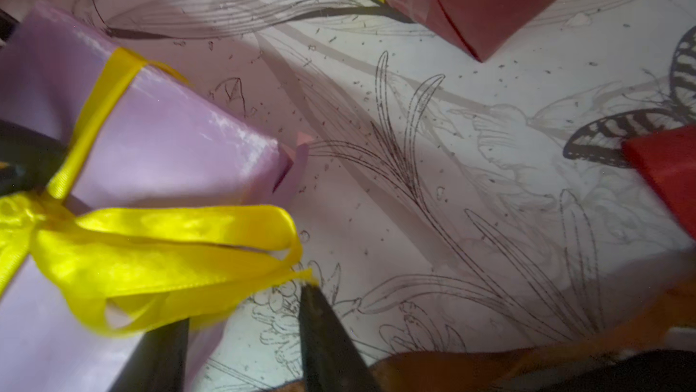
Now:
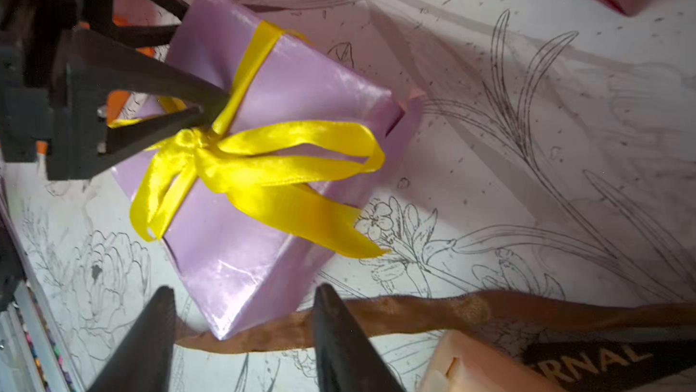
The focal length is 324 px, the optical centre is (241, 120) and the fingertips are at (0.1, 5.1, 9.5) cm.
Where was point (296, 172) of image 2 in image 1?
[194, 271]
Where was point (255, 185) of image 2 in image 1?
[133, 290]
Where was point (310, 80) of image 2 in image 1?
[179, 127]
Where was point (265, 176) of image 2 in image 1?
[148, 276]
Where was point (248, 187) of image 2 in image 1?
[121, 292]
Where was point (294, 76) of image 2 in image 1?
[159, 121]
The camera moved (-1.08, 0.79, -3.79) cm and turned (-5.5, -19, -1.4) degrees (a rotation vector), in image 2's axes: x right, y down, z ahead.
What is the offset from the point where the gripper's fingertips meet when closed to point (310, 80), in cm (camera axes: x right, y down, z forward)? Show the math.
In image 1: (179, 127)
Lens distortion: small, but non-square pixels can throw off triangulation
Estimated depth ~ 15.1 cm
Right of the camera ~ 3.2 cm
Down from the camera ~ -1.7 cm
From the fingertips = (right, down, depth) - fingertips = (3.2, -1.7, 15.1) - (0.1, 5.1, 9.5) = (3.1, -6.8, 5.6) cm
If I closed now, would that point be between the fingertips? no
